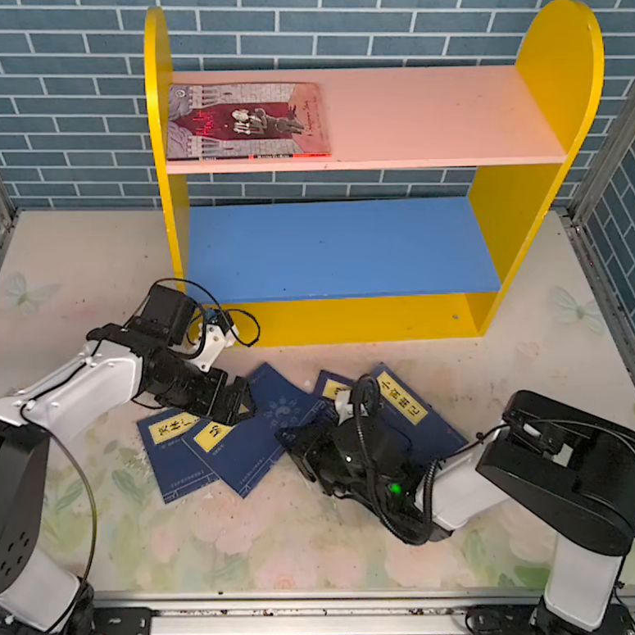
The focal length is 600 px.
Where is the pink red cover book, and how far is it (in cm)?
(210, 120), 76.4 cm
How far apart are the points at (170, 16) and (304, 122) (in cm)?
35.6
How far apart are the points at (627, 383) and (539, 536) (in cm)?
32.8
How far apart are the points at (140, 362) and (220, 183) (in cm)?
65.8
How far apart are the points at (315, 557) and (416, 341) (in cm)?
40.1
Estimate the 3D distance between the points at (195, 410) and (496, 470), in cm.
40.6
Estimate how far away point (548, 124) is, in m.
0.783
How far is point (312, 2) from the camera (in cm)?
94.8
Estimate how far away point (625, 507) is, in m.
0.481
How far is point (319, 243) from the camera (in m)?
1.004
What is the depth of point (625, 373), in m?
1.015
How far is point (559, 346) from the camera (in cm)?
105.1
